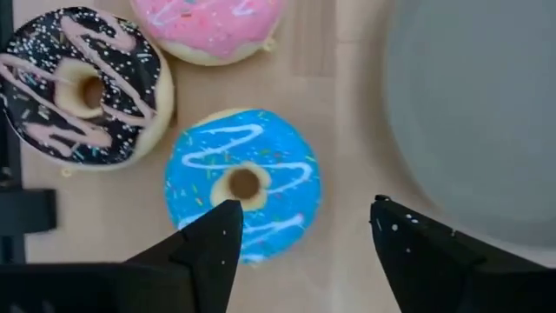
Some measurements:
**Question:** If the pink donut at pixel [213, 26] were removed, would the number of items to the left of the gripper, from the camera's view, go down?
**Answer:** Yes

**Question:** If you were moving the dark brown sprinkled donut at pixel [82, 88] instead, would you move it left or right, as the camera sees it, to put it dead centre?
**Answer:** Right

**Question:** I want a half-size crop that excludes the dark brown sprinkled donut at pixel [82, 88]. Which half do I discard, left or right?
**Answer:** Left

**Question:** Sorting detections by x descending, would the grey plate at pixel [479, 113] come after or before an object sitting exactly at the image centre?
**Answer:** Before

